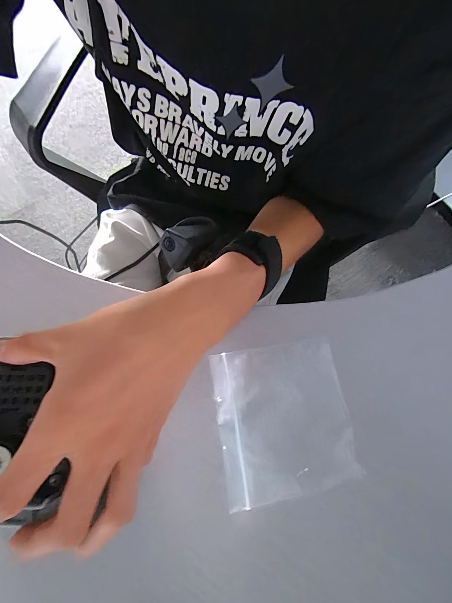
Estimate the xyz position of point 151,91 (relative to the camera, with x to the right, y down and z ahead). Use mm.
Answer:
(-68, -190, 236)

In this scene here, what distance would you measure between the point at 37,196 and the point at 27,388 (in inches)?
54.37

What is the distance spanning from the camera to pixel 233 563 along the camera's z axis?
18.0 cm

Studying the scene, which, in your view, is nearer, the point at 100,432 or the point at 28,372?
the point at 100,432

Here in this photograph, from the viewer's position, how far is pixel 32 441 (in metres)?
0.13

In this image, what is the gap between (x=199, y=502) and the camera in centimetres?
19.4

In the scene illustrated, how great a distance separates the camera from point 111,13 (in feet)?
0.62

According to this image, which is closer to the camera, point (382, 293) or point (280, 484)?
point (280, 484)

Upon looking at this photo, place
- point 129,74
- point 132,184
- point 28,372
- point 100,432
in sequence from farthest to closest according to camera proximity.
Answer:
point 132,184, point 129,74, point 28,372, point 100,432

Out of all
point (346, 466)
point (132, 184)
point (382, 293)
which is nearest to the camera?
point (346, 466)

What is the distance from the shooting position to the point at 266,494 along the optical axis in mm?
187

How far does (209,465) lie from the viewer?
0.20m

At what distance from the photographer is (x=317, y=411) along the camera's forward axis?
203 mm

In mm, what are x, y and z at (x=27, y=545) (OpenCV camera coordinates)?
(-106, 131, 140)

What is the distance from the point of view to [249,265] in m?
0.19

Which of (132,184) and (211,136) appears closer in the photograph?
(211,136)

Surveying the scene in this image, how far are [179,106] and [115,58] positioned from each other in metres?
0.06

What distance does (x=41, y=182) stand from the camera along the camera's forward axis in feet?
3.94

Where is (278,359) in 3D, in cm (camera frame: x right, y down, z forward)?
(4.4, 4.9, 21.8)

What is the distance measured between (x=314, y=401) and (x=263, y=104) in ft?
0.79

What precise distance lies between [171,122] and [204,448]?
301 millimetres

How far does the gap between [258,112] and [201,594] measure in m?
0.36

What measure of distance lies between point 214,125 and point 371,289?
944 mm
